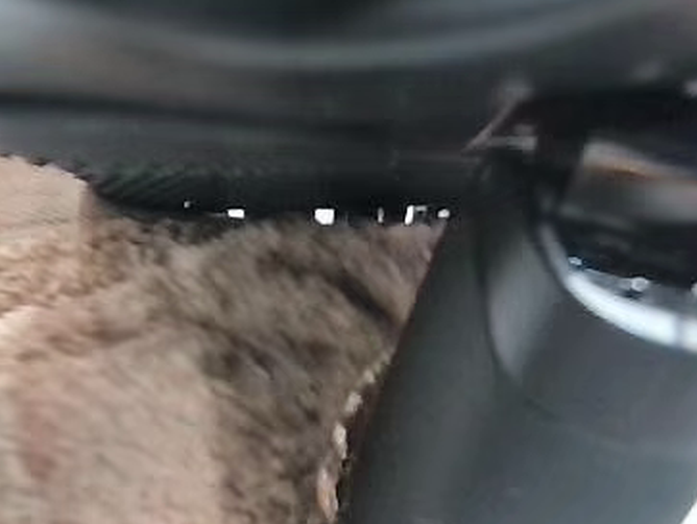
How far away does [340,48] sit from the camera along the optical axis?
0.05 metres

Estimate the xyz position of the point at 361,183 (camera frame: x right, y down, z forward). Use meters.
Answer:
(0.002, -0.009, 0.074)

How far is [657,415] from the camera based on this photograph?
5.4cm

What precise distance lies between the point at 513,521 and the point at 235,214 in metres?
0.06

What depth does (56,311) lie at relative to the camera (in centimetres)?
8.0

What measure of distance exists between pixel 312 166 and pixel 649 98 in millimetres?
33

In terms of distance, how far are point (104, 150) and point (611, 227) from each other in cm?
5.2

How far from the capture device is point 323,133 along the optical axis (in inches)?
2.44

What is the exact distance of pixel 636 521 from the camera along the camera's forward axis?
0.06 metres

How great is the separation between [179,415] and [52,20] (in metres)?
0.05

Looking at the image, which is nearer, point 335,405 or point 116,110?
point 116,110

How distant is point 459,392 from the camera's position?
5.9cm

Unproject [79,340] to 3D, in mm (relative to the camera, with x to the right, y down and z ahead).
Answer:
(-37, 11, 78)

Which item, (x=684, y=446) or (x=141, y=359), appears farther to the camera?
(x=141, y=359)

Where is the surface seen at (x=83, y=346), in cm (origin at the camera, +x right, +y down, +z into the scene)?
(-3.7, 1.2, 7.8)

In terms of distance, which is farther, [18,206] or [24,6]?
[18,206]

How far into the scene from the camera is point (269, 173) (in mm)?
71

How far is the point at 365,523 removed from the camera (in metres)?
0.07

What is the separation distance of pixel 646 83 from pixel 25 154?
0.202ft

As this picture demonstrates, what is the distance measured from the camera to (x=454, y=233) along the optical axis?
0.07 meters

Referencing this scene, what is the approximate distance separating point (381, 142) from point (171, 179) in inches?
1.07
